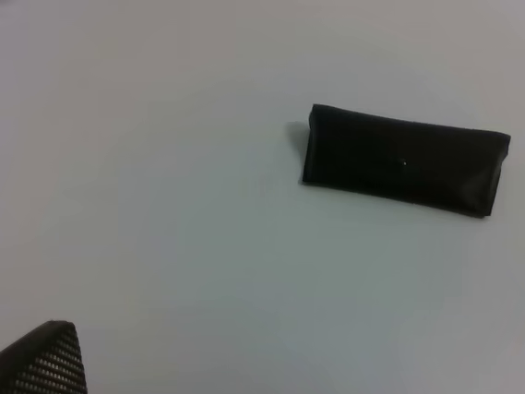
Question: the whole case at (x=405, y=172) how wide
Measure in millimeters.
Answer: 67 millimeters.

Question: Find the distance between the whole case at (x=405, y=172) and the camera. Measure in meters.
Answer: 0.477 meters.

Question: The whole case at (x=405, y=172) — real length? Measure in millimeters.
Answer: 164 millimeters.

